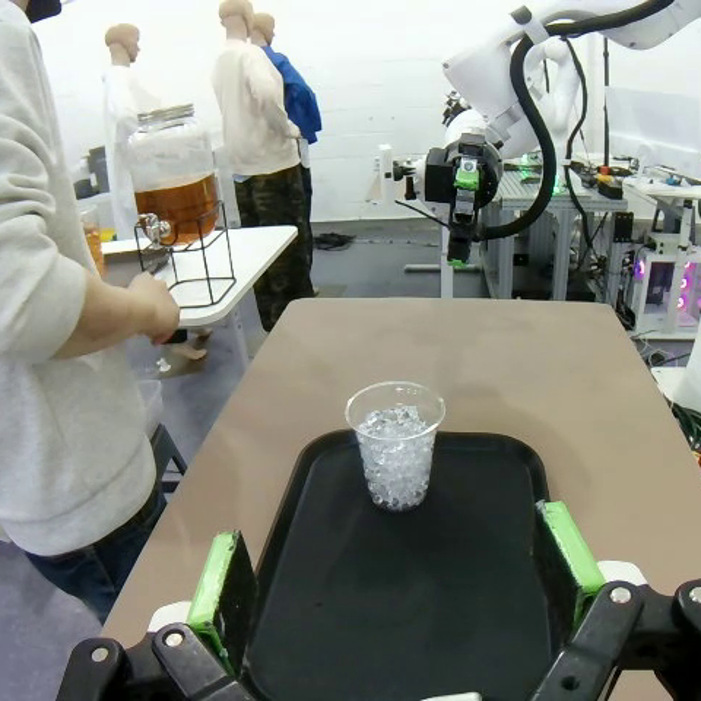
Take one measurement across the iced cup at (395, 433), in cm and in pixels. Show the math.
Actual size: about 12.7 cm
Edges: (395, 381), (395, 510)
Size in pixels = 510 - 381 = 129 px
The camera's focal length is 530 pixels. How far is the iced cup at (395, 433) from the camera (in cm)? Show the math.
Distance = focal length * actual size / size in pixels = 530 * 12.7 / 129 = 52.2 cm
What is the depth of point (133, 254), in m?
1.221
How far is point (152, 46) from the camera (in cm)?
348.3
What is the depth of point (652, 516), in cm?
49.2
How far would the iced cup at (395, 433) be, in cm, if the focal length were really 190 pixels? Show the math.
Distance = focal length * actual size / size in pixels = 190 * 12.7 / 129 = 18.7 cm
